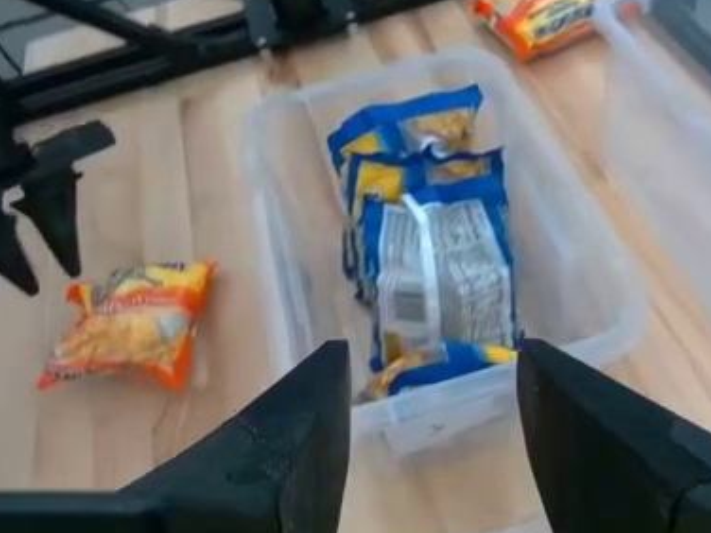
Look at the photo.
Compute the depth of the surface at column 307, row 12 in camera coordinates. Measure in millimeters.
Approximately 717 millimeters.

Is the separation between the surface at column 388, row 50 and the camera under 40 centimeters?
No

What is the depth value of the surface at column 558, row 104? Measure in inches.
The depth is 23.7 inches.

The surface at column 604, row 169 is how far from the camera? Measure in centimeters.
I'd say 54.1 centimeters.

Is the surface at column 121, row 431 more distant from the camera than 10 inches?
Yes

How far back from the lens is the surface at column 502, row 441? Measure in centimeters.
The camera is 41.8 centimeters from the surface at column 502, row 441.

